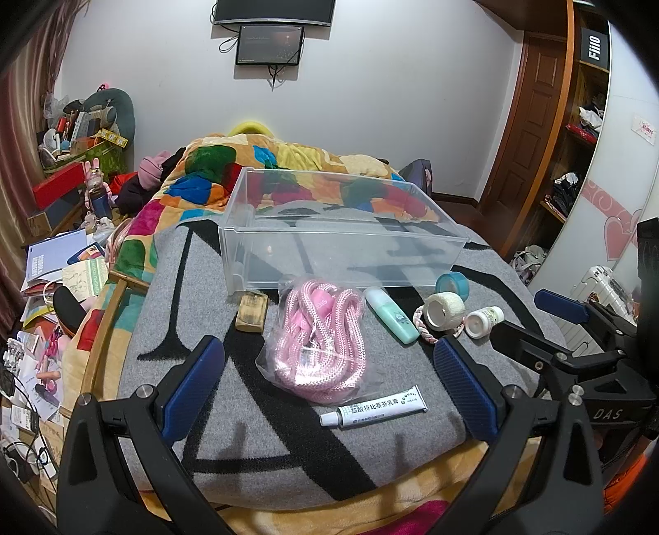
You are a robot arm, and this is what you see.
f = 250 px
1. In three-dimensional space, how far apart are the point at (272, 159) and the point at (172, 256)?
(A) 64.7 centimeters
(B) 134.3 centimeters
A
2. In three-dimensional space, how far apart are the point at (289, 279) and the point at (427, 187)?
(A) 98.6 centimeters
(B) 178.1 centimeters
B
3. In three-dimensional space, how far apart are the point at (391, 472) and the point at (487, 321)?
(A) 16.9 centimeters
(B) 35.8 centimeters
A
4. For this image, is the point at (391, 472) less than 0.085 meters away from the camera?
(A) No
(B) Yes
A
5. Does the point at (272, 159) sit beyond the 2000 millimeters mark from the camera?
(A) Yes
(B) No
B
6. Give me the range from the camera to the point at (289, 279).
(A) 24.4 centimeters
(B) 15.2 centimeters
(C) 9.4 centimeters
A
